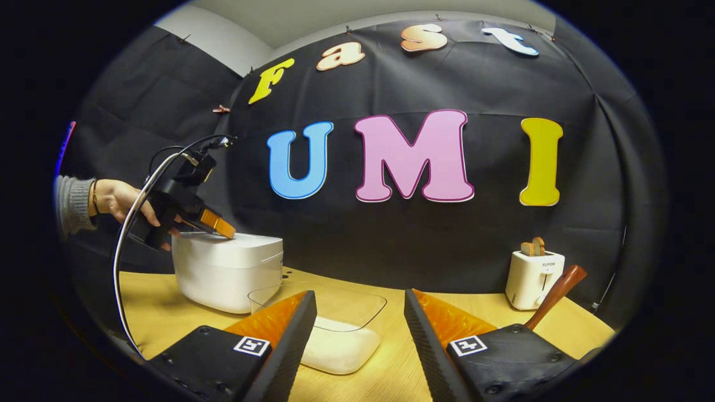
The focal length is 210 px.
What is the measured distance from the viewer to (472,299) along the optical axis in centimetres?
48.6

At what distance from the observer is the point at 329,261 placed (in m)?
0.72

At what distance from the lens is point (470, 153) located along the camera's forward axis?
0.51 meters

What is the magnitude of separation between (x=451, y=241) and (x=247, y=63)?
1723 millimetres

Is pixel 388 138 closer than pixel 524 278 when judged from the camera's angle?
No

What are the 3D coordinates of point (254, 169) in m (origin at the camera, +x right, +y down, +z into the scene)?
(-0.454, -0.157, 0.822)

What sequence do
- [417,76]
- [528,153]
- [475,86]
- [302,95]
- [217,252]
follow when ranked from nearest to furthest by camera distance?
[217,252], [528,153], [475,86], [417,76], [302,95]

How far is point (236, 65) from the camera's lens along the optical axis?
37.14 inches

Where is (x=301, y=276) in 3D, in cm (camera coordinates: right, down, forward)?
(-21.6, 32.8, 72.3)

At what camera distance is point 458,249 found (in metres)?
0.55

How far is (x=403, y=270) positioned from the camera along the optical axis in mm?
623

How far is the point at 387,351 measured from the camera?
277mm

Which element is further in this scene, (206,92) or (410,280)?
(206,92)

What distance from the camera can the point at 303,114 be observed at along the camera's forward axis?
2.417 ft

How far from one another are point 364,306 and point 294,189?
50.7 cm

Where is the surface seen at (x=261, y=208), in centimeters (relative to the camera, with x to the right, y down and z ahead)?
(-40.8, 3.5, 81.1)

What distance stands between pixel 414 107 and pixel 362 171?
0.958 feet

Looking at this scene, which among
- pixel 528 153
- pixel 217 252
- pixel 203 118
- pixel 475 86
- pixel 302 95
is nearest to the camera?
pixel 217 252

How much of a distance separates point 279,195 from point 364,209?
0.35 m

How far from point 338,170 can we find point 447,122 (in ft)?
1.27

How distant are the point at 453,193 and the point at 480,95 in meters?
0.38

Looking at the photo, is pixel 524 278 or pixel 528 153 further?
pixel 528 153

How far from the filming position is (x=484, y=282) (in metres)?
0.52
